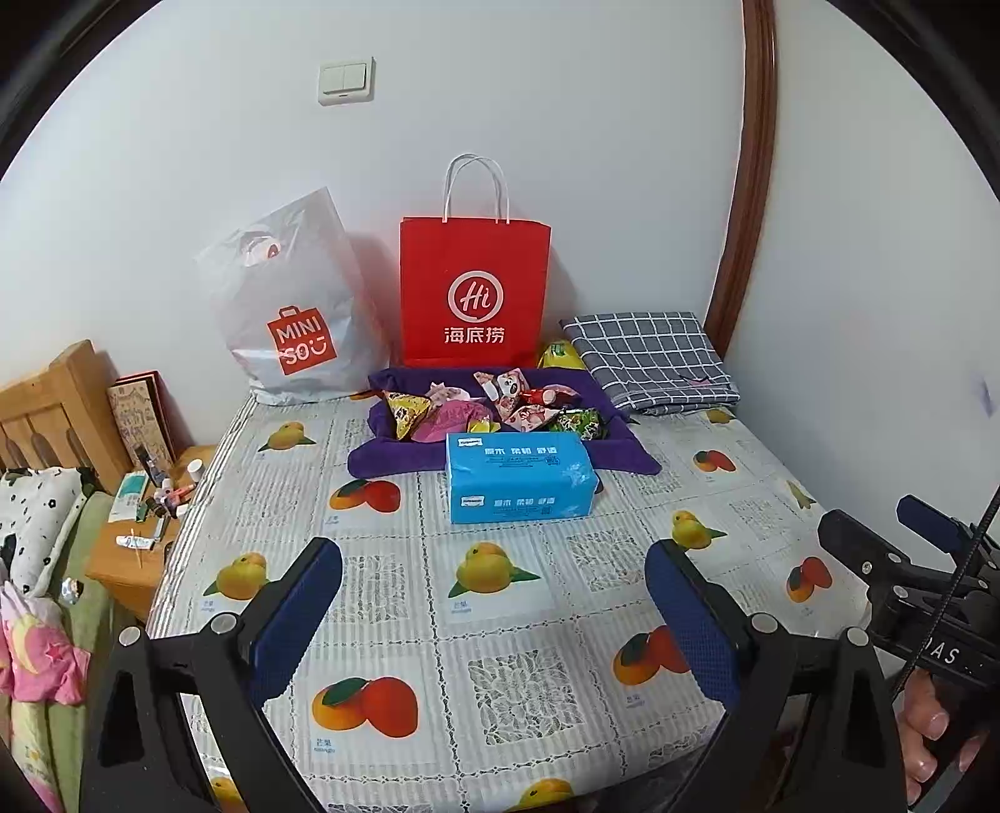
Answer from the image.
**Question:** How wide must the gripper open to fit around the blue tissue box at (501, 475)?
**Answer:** ~3.8in

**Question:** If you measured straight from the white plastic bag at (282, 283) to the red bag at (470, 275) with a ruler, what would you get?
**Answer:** ~10.8in

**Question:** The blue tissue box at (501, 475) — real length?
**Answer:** ~6.0in

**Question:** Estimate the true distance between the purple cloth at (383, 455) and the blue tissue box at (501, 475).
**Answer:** ~5.9in

